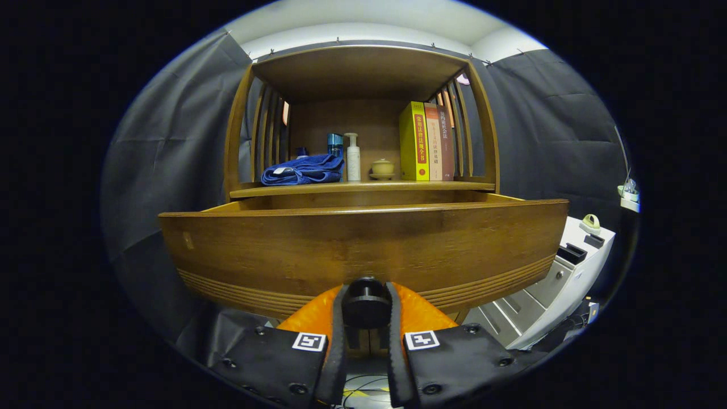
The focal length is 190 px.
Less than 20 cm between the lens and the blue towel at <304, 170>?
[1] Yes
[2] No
2
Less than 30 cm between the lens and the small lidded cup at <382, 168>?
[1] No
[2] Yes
1
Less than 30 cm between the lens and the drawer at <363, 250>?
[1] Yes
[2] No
1
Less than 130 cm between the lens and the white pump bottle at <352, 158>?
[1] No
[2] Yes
2
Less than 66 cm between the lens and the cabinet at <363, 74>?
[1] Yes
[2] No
1
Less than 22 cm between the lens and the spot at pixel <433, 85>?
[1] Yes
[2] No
2
